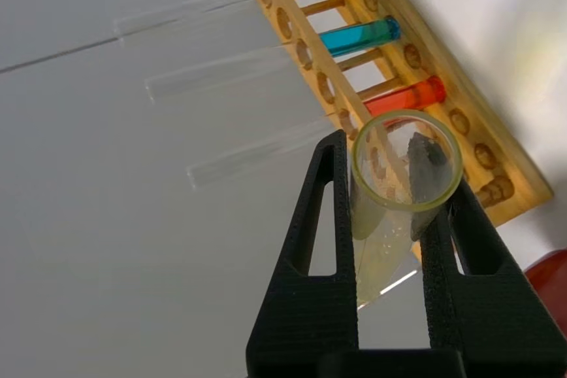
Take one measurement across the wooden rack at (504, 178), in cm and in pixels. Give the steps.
Actual span ≈ 9.3 cm
Opposite edges: (324, 108), (428, 27)
Span in the image = sqrt((428 - 324)^2 + (108 - 27)^2) = 132 px
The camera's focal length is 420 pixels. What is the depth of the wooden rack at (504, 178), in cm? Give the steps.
Distance = focal length * actual span / span in the image = 420 * 9.3 / 132 = 29.6 cm
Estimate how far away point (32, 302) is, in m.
0.373
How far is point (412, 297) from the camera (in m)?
0.441
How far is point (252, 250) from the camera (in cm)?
42.6
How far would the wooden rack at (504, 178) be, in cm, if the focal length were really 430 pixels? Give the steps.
Distance = focal length * actual span / span in the image = 430 * 9.3 / 132 = 30.3 cm
